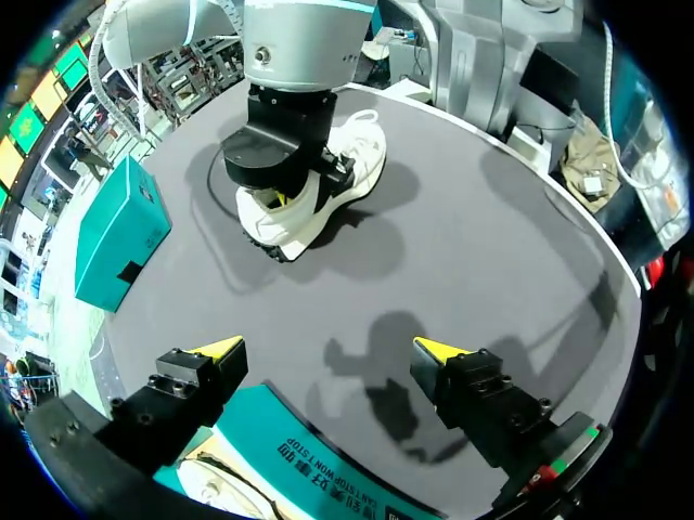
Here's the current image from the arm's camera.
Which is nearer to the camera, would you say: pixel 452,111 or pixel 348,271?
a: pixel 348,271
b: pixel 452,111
a: pixel 348,271
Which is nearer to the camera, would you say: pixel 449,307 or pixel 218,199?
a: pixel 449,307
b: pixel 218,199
a: pixel 449,307
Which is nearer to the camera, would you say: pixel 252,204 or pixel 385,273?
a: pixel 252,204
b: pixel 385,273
a: pixel 252,204
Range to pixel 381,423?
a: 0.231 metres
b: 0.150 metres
a: 0.231 metres
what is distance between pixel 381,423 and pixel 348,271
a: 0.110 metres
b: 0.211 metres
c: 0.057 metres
b: 0.211 metres
